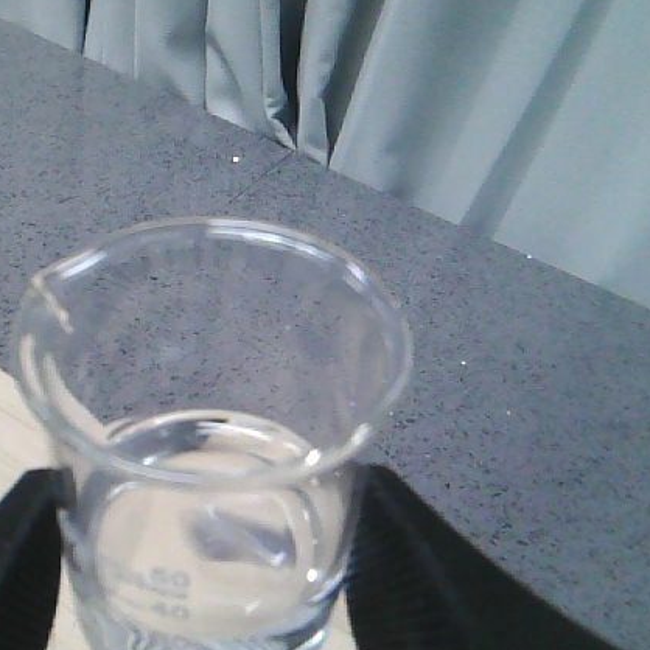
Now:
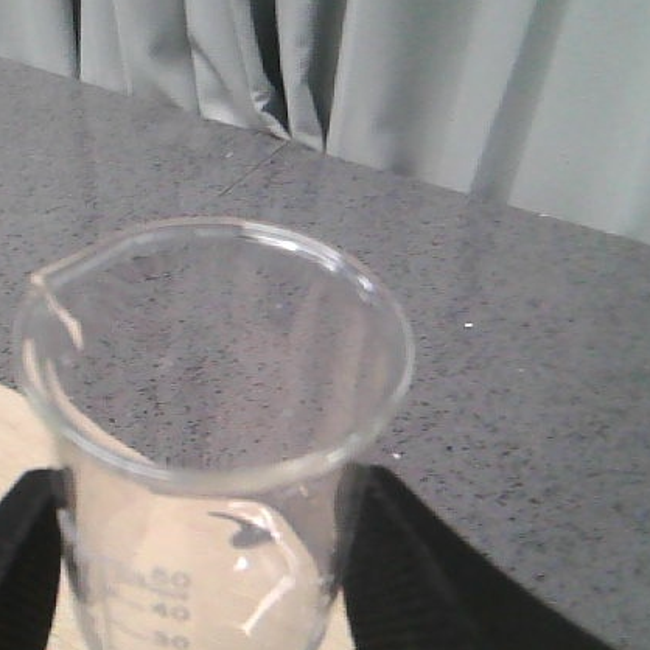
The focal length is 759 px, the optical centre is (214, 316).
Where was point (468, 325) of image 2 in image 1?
[463, 363]
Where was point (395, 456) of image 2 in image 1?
hidden
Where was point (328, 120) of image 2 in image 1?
[337, 137]
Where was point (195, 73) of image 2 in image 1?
[206, 68]
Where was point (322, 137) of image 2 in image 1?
[328, 152]
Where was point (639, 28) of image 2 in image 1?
[646, 97]
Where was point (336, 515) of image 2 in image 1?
moved
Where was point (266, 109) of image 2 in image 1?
[277, 116]
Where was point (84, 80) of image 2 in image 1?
[89, 56]
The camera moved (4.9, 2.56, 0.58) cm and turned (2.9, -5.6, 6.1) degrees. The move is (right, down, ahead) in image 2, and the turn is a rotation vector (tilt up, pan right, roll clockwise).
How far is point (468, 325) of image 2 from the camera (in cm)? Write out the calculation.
Match in image 1: (463, 363)
Lens distortion: small
Corrected for the turn = (463, 363) rotated by (-2.9, 5.6, -6.1) degrees = (555, 372)
Parallax in x = 555 - 468 = 87 px
Pixels from centre = 555 - 214 = 341 px
Depth = (focal length * move right - pixels from centre * move ahead) / parallax = (759 * 4.9 - 341 * 0.58) / 87 = (3719.1 - 197.78) / 87 = 3521.32 / 87 = 40.5 cm
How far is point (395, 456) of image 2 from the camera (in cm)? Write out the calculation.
Match in image 1: hidden, so can't triangulate
Depth ~ 32.4 cm
